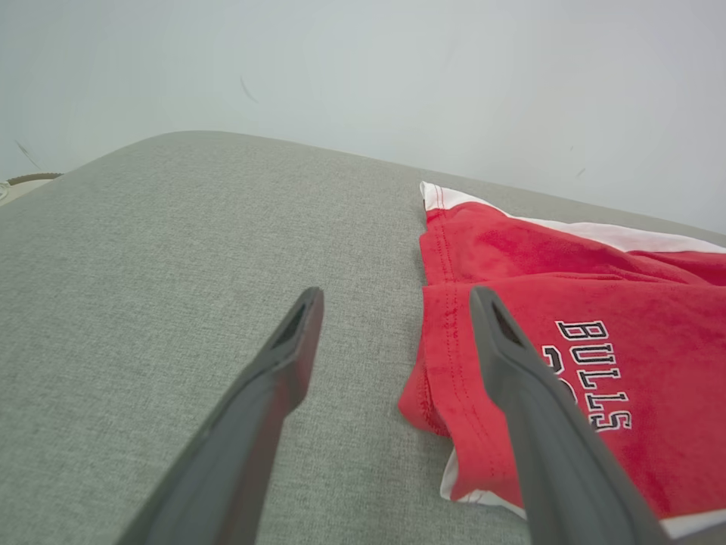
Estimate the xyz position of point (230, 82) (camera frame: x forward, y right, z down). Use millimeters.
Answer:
(567, -204, -291)

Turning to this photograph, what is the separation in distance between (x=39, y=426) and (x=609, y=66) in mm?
682

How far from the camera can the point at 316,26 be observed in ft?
1.67

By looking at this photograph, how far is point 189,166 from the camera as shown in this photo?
350 millimetres

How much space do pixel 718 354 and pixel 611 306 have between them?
59 millimetres

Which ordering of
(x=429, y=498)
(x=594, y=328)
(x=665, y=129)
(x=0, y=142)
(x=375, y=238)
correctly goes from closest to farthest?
(x=429, y=498)
(x=594, y=328)
(x=375, y=238)
(x=665, y=129)
(x=0, y=142)

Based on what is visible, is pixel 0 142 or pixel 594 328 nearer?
pixel 594 328

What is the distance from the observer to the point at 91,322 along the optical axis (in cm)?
19.8

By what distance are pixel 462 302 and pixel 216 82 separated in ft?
1.85

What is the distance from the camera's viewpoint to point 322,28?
0.51 m

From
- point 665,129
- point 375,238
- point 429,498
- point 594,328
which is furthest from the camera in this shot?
point 665,129

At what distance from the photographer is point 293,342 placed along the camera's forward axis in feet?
0.28

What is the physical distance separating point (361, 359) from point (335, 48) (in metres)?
0.49

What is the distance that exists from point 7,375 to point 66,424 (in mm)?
45

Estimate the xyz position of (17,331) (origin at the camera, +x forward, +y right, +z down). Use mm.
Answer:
(191, -174, 30)

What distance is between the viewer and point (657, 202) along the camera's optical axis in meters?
0.57

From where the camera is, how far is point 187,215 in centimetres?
27.8

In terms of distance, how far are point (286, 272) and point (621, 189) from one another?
0.60 meters

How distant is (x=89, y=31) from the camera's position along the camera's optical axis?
555 millimetres

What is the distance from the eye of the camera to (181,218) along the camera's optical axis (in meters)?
0.27

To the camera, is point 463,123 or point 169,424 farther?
point 463,123

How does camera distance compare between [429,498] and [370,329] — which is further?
[370,329]

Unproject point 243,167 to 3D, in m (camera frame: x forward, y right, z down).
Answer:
(0.355, -0.114, -0.100)
